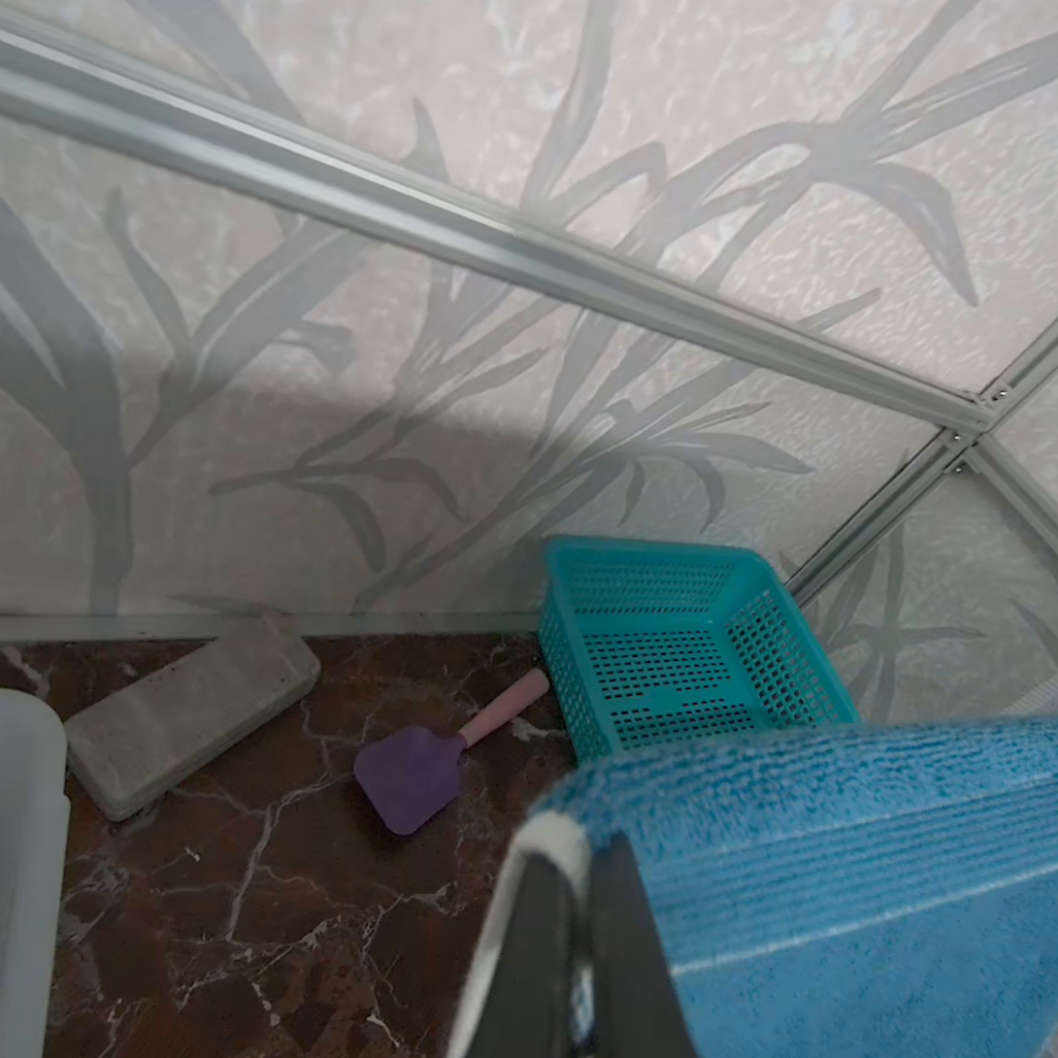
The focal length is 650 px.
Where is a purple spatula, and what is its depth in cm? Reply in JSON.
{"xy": [407, 769], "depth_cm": 53.7}
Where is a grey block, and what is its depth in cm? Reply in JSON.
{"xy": [148, 736], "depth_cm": 44.8}
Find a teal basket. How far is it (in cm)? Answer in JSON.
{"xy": [678, 643], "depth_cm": 83.0}
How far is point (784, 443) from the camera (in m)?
0.711
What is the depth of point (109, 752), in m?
0.431
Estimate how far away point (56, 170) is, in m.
0.320
